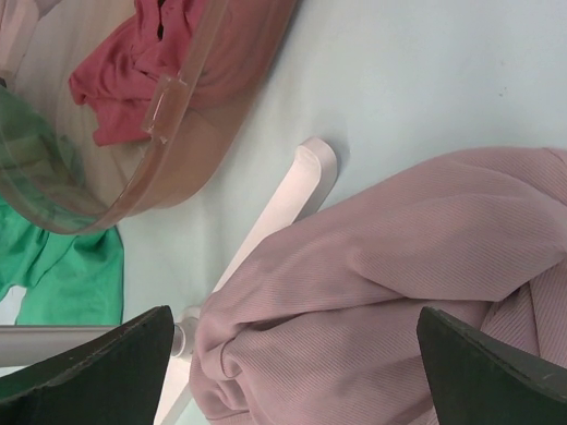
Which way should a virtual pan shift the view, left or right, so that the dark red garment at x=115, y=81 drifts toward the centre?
left
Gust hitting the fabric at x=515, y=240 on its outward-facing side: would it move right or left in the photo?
left
